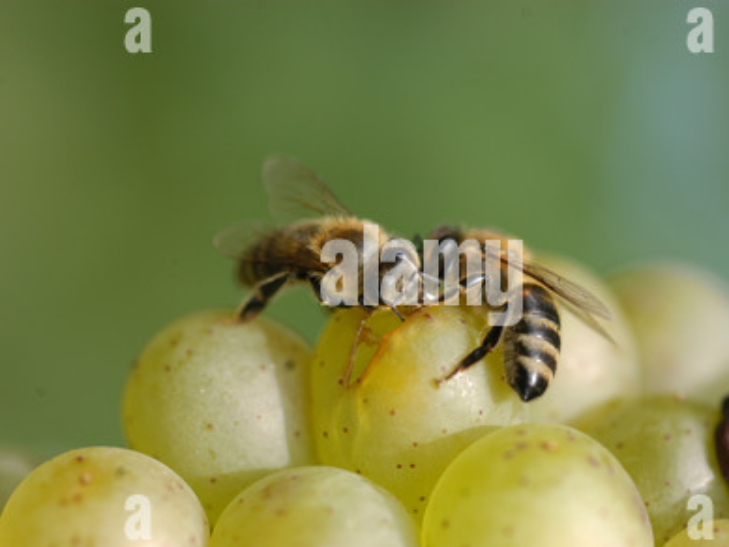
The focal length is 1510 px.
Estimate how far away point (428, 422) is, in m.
0.119
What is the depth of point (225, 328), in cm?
13.1
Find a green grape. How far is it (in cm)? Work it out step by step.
Location: (535, 501)
Opposite edges: (431, 499), (643, 504)
Span in pixels = √((643 − 431)² + (504 − 499)²) = 212 px
Physical span ≈ 1.5 cm
Depth = focal length × physical span ÷ span in pixels = 1510 × 1.5 ÷ 212 = 10.7 cm
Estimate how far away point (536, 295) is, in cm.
14.0
